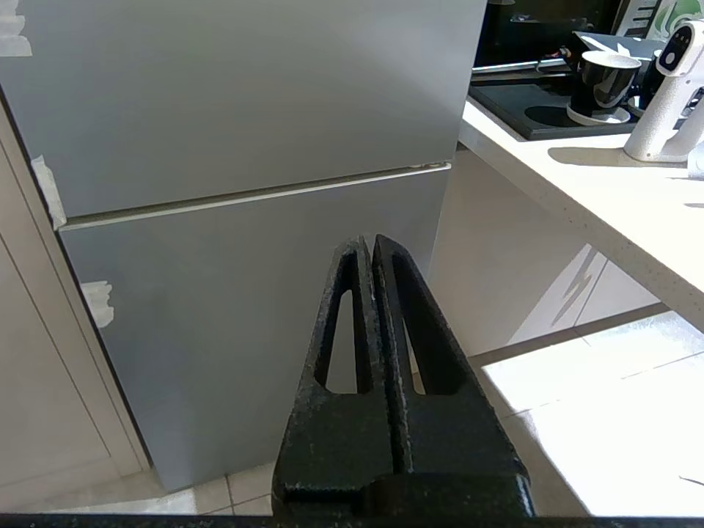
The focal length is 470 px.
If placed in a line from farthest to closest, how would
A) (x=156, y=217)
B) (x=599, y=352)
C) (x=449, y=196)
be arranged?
1. (x=599, y=352)
2. (x=449, y=196)
3. (x=156, y=217)

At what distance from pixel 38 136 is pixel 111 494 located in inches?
35.12

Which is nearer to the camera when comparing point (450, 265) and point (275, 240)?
point (275, 240)

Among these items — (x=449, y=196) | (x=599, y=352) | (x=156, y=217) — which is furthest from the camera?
(x=599, y=352)

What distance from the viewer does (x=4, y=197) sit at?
64.3 cm

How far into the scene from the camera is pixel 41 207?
66.8cm

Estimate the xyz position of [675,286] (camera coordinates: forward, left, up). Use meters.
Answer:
(0.499, -0.331, -0.023)

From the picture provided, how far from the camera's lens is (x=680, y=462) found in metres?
1.23

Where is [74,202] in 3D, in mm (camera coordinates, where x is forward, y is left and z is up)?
(596, 357, 80)

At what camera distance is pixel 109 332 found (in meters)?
0.74

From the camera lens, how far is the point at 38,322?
78.9 cm

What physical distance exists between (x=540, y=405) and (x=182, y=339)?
1.00 meters

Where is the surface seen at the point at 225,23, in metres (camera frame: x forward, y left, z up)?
(0.535, 0.144, 0.274)

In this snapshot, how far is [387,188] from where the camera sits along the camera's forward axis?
77.0cm

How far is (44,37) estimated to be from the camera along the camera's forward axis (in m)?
0.48

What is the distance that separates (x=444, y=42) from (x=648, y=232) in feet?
1.16

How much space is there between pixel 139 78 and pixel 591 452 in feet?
4.30

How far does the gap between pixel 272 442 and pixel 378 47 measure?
0.87m

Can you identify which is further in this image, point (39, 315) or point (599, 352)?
point (599, 352)

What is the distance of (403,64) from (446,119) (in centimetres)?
12.2

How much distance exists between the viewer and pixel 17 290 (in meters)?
0.74

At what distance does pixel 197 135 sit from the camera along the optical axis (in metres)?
0.60
